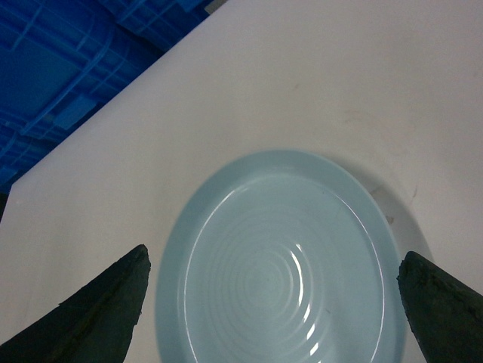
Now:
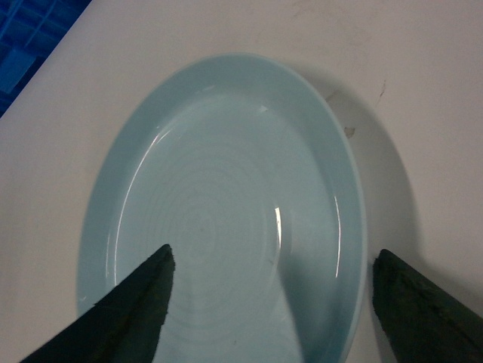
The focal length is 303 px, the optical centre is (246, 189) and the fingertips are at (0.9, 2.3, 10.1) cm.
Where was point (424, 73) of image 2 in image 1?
[444, 186]
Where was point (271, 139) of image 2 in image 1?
[327, 216]
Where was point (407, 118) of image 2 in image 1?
[432, 217]
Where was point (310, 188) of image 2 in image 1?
[359, 258]
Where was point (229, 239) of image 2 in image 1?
[292, 289]
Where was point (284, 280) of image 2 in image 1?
[338, 327]
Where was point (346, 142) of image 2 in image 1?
[388, 227]
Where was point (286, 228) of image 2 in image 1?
[340, 287]
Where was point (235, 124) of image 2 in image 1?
[297, 199]
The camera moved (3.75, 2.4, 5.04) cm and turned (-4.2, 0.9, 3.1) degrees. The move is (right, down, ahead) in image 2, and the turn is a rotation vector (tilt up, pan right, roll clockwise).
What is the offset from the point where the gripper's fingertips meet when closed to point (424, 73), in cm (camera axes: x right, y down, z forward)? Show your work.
In image 1: (444, 186)
Lens distortion: small
Corrected for the turn = (444, 186) rotated by (4.2, -0.9, -3.1) degrees = (437, 153)
Parallax in y = 153 - 73 = 80 px
Pixels from centre = 153 - 189 = -36 px
Depth = (focal length * move down - pixels from centre * move ahead) / parallax = (303 * 2.4 - (-36) * 5.04) / 80 = (727.2 - (-181.44)) / 80 = 908.64 / 80 = 11.4 cm
Right of the camera = (x - centre x) * depth / focal length = (424 - 246) * 11.4 / 303 = 6.7 cm
Down from the camera = (y - centre y) * depth / focal length = (73 - 189) * 11.4 / 303 = -4.4 cm
Offset = (right, down, depth) - fingertips = (6.7, -4.4, 11.4) - (0.9, 2.3, 10.1) = (5.8, -6.7, 1.3) cm
Is that point where the fingertips would close? no
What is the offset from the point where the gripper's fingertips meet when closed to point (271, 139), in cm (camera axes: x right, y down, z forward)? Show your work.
In image 1: (327, 216)
Lens distortion: small
Corrected for the turn = (327, 216) rotated by (4.2, -0.9, -3.1) degrees = (322, 189)
Parallax in x = 322 - 271 = 51 px
Pixels from centre = 322 - 246 = 76 px
Depth = (focal length * move right - pixels from centre * move ahead) / parallax = (303 * 3.75 - 76 * 5.04) / 51 = (1136.25 - 383.04) / 51 = 753.21 / 51 = 14.8 cm
Right of the camera = (x - centre x) * depth / focal length = (271 - 246) * 14.8 / 303 = 1.2 cm
Down from the camera = (y - centre y) * depth / focal length = (139 - 189) * 14.8 / 303 = -2.4 cm
Offset = (right, down, depth) - fingertips = (1.2, -2.4, 14.8) - (0.9, 2.3, 10.1) = (0.3, -4.7, 4.7) cm
Is that point where the fingertips would close? no
